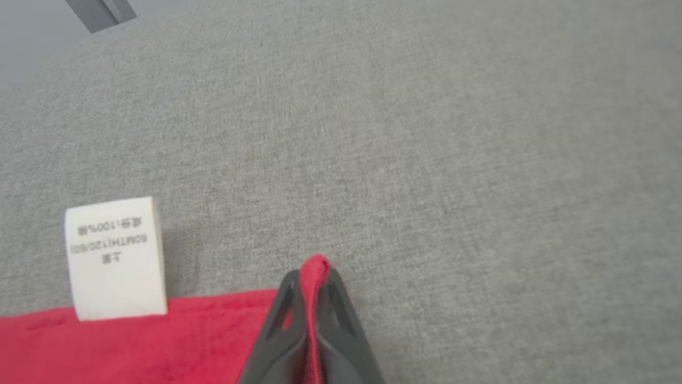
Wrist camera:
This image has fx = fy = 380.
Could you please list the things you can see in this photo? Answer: I can see a red piece of fabric with a white label, dark gripper fingers, a grey textured surface and a bit of a grey object at the top left edge.
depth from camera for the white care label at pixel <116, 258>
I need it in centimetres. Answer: 9.7 cm.
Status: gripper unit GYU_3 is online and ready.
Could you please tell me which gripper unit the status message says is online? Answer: The status message says that gripper unit GYU_3 is online.
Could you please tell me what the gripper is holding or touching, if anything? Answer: The gripper is pinching the edge of a red piece of fabric.
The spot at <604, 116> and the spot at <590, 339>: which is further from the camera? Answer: The spot at <604, 116>.
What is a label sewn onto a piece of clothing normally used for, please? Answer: Showing the size, material or care instructions
